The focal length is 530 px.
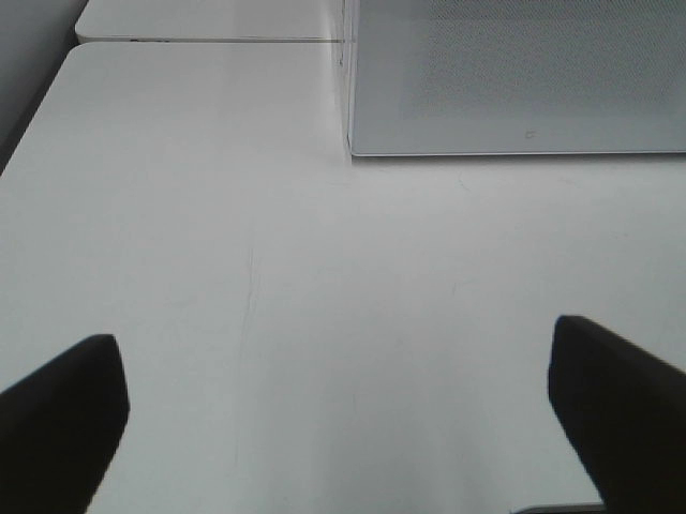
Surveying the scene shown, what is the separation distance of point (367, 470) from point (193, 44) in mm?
575

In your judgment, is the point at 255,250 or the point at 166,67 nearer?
the point at 255,250

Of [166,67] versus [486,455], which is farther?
[166,67]

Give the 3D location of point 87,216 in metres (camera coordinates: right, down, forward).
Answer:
(-0.236, -0.016, 0.496)

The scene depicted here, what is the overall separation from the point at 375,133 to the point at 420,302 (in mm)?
174

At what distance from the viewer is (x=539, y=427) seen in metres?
0.368

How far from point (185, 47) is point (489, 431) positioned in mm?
585

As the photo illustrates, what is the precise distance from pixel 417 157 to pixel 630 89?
0.204 metres

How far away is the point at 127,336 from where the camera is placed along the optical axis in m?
0.412

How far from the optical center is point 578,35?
1.478 ft

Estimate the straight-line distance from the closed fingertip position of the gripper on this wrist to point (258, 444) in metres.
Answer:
0.268

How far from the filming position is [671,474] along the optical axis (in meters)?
0.083

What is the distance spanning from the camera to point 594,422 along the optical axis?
105 millimetres

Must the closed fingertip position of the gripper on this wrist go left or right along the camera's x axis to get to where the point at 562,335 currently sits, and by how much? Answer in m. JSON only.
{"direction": "right", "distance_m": 0.048}

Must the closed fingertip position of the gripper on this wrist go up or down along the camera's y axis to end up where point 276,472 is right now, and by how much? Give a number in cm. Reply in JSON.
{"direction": "down", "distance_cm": 12.4}

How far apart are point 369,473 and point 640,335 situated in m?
0.238

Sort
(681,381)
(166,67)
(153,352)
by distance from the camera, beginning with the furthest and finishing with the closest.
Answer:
1. (166,67)
2. (153,352)
3. (681,381)

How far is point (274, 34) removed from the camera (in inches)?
28.23

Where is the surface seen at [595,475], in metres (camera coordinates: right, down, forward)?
(0.051, 0.048, 0.106)

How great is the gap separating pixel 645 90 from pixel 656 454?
49.9 cm

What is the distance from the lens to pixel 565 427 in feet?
0.384

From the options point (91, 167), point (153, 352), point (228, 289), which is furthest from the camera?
point (91, 167)

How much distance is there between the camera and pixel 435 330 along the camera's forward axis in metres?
0.418

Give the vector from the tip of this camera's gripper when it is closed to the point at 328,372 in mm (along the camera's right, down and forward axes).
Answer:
(-9, 71, 273)

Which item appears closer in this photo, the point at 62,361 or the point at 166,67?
the point at 62,361

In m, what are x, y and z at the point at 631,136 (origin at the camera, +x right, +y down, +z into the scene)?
(0.292, -0.098, 0.536)

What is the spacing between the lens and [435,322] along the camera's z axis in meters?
0.422
